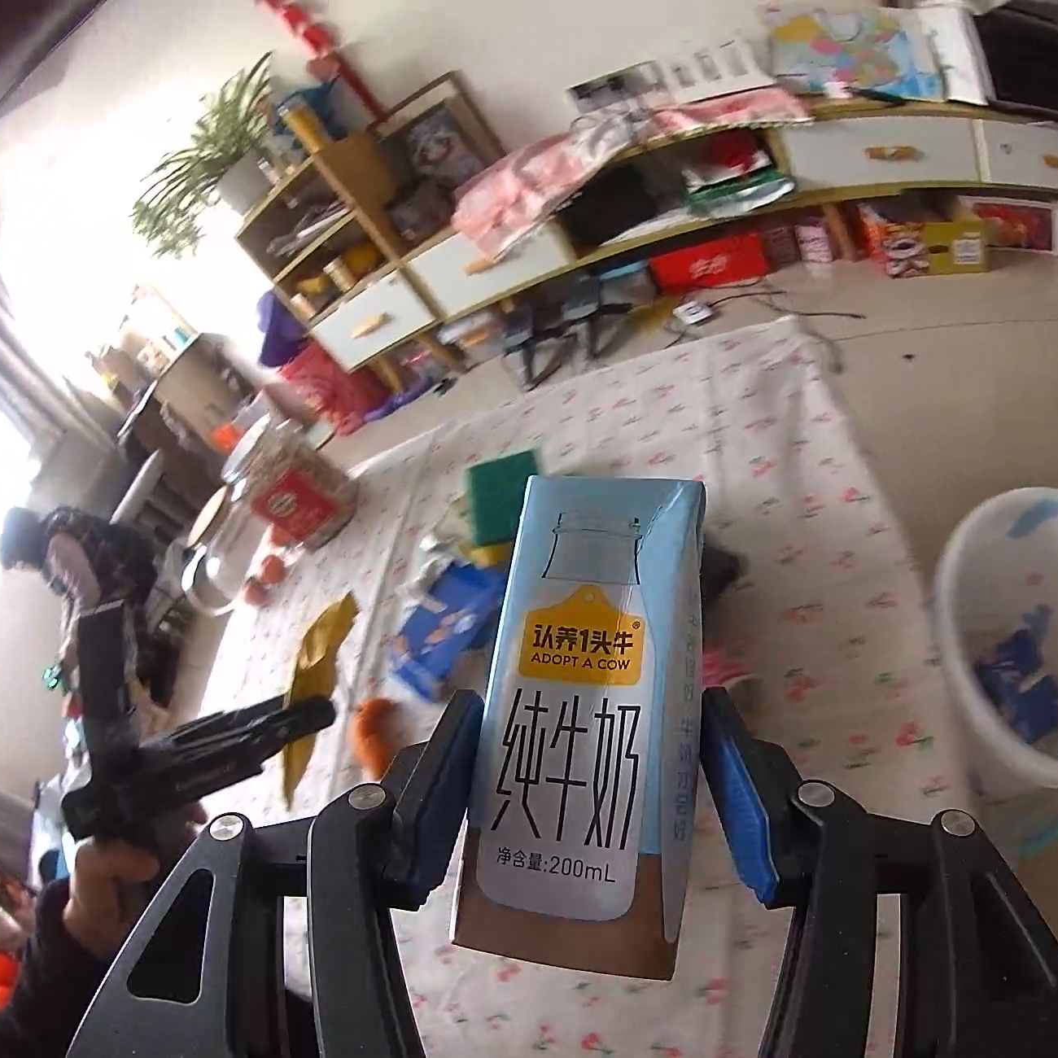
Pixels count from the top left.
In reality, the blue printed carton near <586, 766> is 4.5 cm wide.
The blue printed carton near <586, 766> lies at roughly 9.6 cm from the camera.
